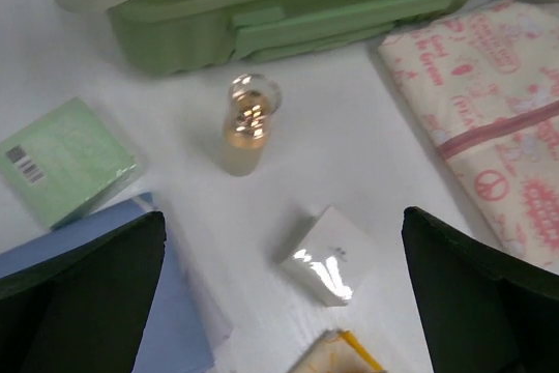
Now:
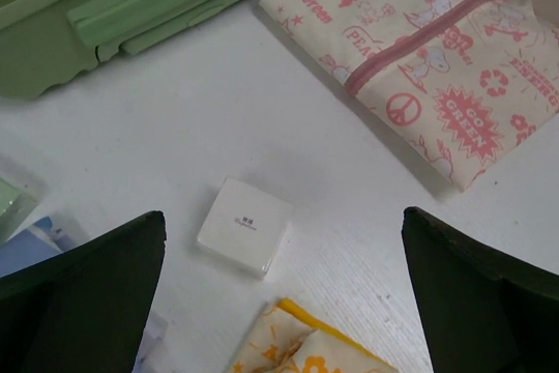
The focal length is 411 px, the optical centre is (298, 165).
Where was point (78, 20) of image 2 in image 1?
[240, 25]
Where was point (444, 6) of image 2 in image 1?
[543, 100]
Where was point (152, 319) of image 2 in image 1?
[222, 319]
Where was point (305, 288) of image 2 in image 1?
[364, 326]
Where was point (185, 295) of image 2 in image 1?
[256, 302]
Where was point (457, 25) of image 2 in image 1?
[551, 120]
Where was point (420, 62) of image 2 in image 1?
[514, 146]
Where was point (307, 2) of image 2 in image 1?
[424, 61]
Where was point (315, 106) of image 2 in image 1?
[405, 157]
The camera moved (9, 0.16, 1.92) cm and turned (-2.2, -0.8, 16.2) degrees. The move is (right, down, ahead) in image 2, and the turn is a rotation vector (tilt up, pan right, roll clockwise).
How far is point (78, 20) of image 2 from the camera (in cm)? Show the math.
Match in image 1: (240, 25)
Lens distortion: small
Without the rotation = (240, 25) rotated by (2.2, 0.8, -16.2) degrees = (206, 29)
Parallax in x = 206 − 78 = 128 px
Pixels from centre = 206 − 298 = -92 px
Depth = (focal length × move right − pixels from centre × move ahead) / parallax = (411 × 9 − (-92) × 1.92) / 128 = (3699 − (-176.64)) / 128 = 3875.64 / 128 = 30.3 cm
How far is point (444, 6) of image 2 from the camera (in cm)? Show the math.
Match in image 1: (543, 100)
Lens distortion: small
Without the rotation = (543, 100) rotated by (2.2, 0.8, -16.2) degrees = (523, 15)
Parallax in x = 523 − 444 = 79 px
Pixels from centre = 523 − 298 = 225 px
Depth = (focal length × move right − pixels from centre × move ahead) / parallax = (411 × 9 − 225 × 1.92) / 79 = (3699 − 432) / 79 = 3267 / 79 = 41.4 cm
